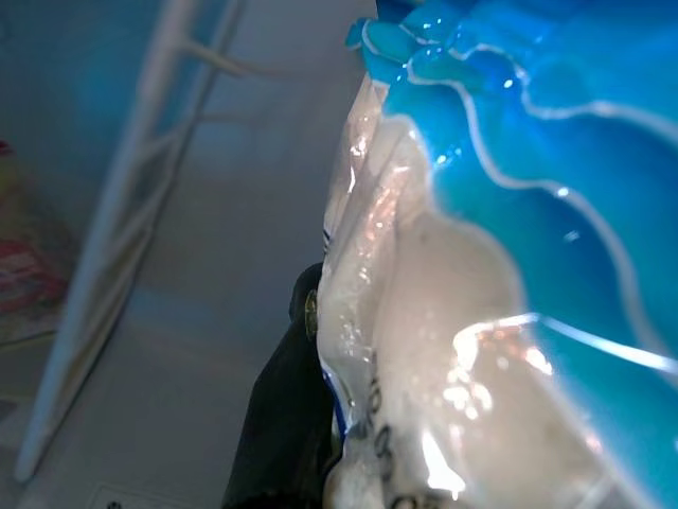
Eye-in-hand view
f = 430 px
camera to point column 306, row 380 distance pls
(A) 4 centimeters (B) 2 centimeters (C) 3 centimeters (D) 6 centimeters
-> D
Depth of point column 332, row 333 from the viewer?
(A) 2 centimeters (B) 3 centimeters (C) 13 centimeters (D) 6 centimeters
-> D
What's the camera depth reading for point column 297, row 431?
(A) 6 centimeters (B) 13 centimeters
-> A
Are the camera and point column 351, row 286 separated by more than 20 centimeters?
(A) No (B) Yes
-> A
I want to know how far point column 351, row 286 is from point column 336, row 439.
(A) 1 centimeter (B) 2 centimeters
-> B
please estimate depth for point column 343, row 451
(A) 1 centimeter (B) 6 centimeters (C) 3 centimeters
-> B
